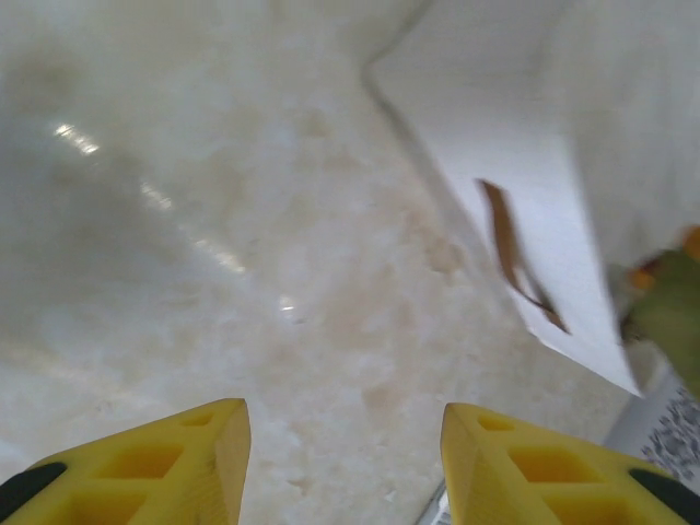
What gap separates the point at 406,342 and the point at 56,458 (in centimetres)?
27.3

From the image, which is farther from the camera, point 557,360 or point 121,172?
point 557,360

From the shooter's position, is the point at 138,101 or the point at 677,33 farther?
the point at 677,33

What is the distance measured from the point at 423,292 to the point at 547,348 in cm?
23.2

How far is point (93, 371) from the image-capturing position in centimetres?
19.7

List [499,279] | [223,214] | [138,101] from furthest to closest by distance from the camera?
[499,279]
[223,214]
[138,101]

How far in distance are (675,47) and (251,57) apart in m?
0.252

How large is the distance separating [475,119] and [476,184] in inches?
2.32

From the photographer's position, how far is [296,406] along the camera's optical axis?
27.7 cm

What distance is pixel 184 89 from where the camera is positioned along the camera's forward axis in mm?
183

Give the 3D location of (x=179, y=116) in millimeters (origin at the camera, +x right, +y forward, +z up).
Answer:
(-70, 185, 65)

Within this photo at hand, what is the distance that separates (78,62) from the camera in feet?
0.523

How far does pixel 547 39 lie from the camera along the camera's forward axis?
14.7 cm

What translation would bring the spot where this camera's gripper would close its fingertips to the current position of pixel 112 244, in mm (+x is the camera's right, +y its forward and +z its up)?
(-101, 91, 44)

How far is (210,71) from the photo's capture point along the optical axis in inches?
7.37

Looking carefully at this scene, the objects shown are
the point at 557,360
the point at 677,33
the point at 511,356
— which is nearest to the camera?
the point at 677,33

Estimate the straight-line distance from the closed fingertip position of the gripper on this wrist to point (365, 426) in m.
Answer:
0.247

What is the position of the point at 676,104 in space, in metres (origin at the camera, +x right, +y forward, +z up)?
(0.222, 0.283, 0.108)

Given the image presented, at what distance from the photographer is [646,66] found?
0.245m

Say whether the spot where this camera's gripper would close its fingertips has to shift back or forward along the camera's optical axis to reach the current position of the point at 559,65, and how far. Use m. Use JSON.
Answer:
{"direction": "forward", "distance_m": 0.057}

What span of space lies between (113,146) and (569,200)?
7.69 inches

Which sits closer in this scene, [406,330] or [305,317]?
[305,317]

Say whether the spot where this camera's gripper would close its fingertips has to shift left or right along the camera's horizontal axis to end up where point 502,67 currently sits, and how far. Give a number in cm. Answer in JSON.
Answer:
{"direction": "right", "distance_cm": 5.9}

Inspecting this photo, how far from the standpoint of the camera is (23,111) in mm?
155

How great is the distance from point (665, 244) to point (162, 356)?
374 millimetres

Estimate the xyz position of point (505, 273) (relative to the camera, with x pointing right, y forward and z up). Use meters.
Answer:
(0.109, 0.286, -0.005)

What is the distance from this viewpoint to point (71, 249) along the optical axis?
17.7 centimetres
